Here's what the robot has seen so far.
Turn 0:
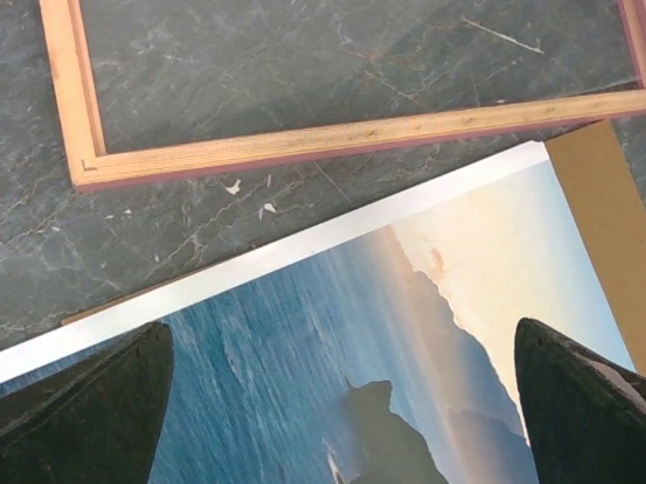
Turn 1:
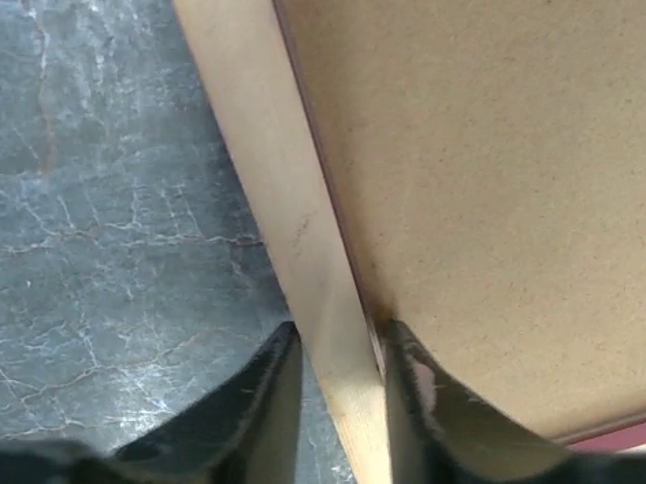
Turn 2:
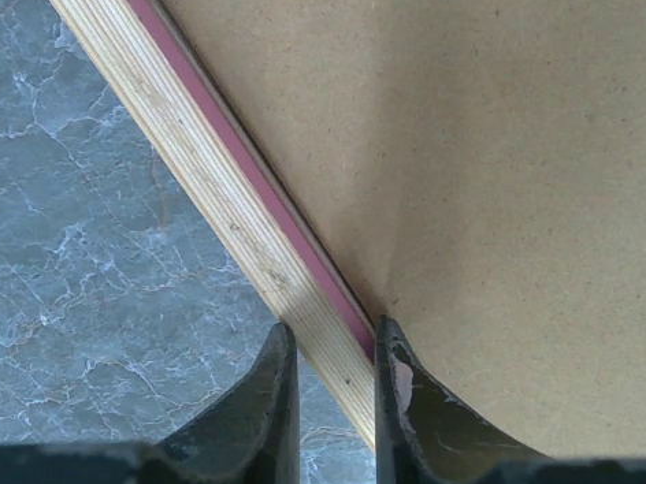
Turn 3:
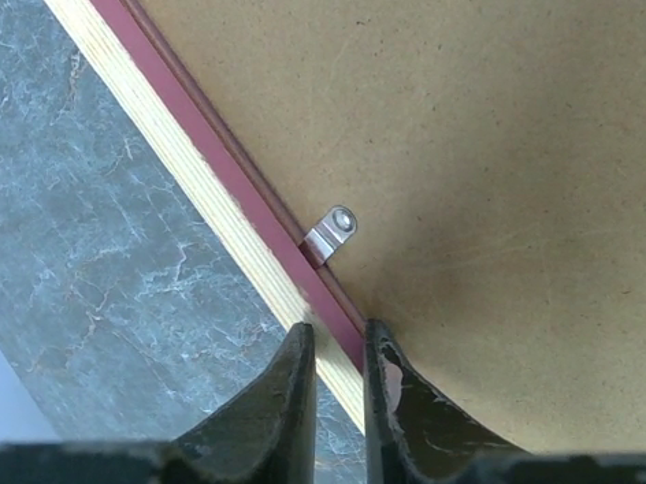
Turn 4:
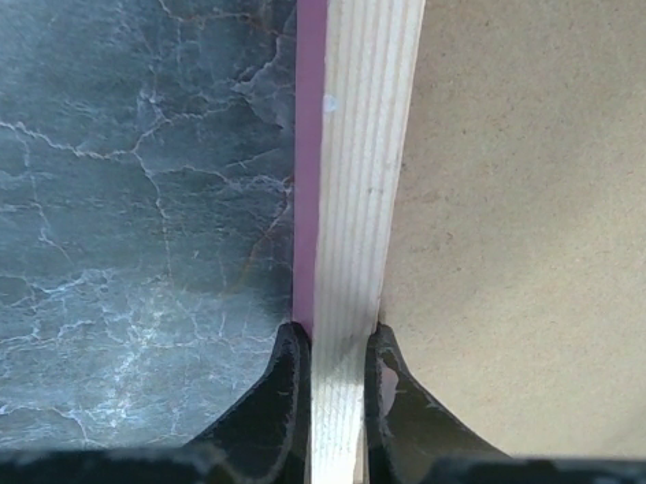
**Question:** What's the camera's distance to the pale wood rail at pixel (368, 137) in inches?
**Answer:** It's roughly 4.3 in from the lens.

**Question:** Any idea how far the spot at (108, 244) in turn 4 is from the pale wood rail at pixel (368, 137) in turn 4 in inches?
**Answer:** It comes to 2.3 in.

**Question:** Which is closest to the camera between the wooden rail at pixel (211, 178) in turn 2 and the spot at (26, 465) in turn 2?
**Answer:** Looks like the spot at (26, 465) in turn 2.

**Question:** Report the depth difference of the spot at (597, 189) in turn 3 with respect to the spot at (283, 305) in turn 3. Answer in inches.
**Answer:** Looks like -2.2 in.

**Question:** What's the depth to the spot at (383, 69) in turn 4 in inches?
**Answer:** It's roughly 4.1 in from the lens.

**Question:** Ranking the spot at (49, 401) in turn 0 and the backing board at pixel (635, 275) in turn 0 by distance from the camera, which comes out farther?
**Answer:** The backing board at pixel (635, 275) in turn 0 is the farther one.

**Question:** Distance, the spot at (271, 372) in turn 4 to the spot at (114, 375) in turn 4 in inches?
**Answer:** 2.5 in or so.

